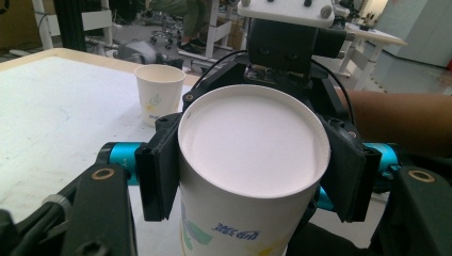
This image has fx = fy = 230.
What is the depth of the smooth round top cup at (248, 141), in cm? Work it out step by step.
Physical size ≈ 5.6 cm
Opposite edges: (179, 141), (327, 141)
Apparent size = 327 − 179 = 148 px
Depth = focal length × physical size ÷ apparent size = 230 × 5.6 ÷ 148 = 8.7 cm
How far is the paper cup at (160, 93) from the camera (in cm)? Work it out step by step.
Physical size ≈ 6.0 cm
Opposite edges: (139, 97), (180, 90)
Apparent size = √((180 − 139)² + (97 − 90)²) = 42 px
Depth = focal length × physical size ÷ apparent size = 230 × 6.0 ÷ 42 = 32.9 cm
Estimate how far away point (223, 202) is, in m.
0.073
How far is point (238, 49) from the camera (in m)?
3.264
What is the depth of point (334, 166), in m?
0.089
